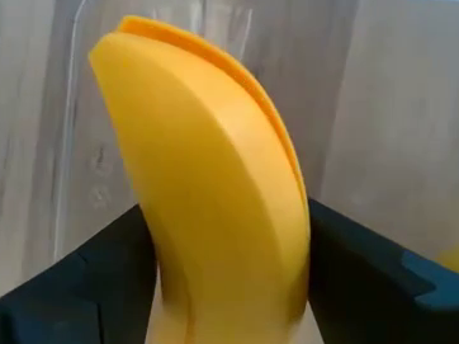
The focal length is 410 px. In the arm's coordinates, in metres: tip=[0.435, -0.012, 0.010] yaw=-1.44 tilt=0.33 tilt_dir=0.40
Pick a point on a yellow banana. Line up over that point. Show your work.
Yellow banana: pixel (209, 132)
Where the gripper would land: (227, 215)
Error right in the image ≈ -0.003 m
Error up in the image ≈ 0.022 m
Image right, in the arm's axes = (cos(yaw), sin(yaw)) = (cos(-1.44), sin(-1.44)) = (0.130, -0.991)
Image up, in the arm's axes = (-sin(yaw), cos(yaw)) = (0.991, 0.130)
Move = error right * image right + error up * image up = -0.003 * (0.130, -0.991) + 0.022 * (0.991, 0.130) = (0.021, 0.006) m
Goal = tip + move = (0.435, -0.012) + (0.021, 0.006) = (0.456, -0.006) m
Distance to move = sqrt(0.021^2 + 0.006^2) = 0.022 m
Lined up to begin with (within 0.02 m)? 0.022 >= 0.02, so no
